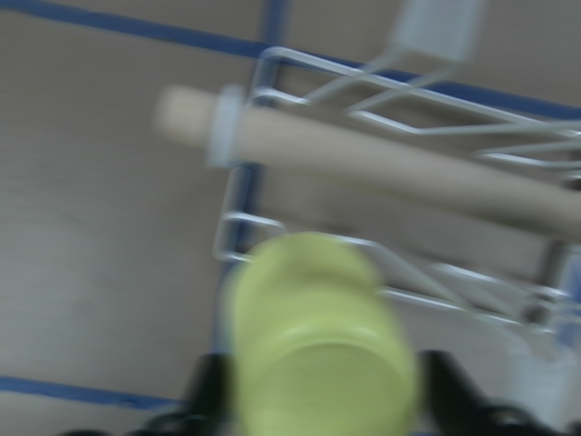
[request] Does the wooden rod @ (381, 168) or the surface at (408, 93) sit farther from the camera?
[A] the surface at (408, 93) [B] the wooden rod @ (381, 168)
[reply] A
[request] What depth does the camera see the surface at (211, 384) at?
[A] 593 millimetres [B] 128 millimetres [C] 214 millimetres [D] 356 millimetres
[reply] B
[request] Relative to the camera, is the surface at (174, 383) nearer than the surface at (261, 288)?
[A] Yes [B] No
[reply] B
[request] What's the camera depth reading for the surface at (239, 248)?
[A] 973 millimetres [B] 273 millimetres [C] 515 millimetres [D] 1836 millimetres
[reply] B
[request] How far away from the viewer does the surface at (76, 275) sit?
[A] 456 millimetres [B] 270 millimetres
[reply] B
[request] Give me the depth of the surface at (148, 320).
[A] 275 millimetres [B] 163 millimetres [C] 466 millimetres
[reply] A
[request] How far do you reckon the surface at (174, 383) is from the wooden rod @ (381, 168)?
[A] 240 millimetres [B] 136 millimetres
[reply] A
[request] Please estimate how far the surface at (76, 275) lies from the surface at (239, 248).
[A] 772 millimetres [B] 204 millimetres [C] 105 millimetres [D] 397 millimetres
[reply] C
